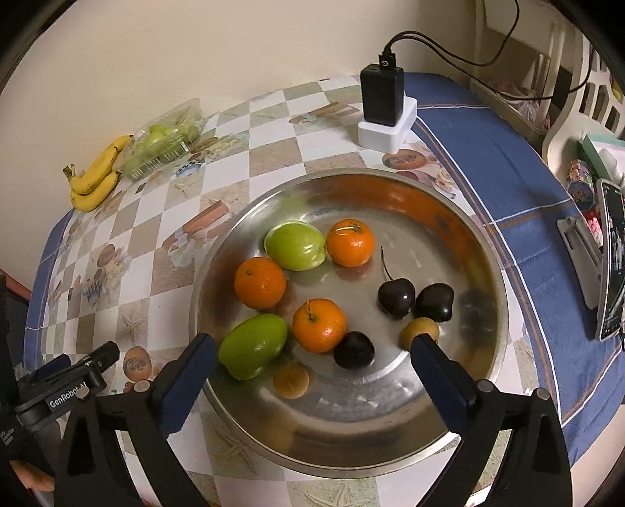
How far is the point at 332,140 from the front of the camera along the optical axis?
10.57 inches

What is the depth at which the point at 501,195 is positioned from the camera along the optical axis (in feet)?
0.63

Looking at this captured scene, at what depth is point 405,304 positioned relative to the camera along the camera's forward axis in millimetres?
156

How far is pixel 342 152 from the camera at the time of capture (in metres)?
0.26

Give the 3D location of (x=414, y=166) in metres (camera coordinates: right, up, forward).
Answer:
(0.113, 0.111, 0.228)

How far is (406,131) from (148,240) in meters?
0.36

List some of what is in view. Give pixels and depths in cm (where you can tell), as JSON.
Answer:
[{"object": "stand", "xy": [581, 266]}, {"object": "steel bowl", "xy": [385, 419], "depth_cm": 13.7}, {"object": "white block", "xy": [379, 137], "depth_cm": 23.1}]

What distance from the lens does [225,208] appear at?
0.25 meters

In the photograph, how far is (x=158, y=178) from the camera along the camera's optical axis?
1.047ft

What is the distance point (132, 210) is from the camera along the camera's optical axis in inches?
11.87

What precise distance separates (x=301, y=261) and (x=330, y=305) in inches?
1.66

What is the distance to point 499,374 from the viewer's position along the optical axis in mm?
129

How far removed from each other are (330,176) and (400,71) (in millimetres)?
149

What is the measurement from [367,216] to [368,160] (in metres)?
0.09

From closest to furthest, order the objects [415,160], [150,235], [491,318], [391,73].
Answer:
[491,318] < [391,73] < [415,160] < [150,235]

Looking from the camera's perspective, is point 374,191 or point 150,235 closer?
point 374,191

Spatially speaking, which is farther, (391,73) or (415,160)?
(415,160)

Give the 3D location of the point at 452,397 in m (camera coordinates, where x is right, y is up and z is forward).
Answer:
(0.049, -0.046, 0.064)
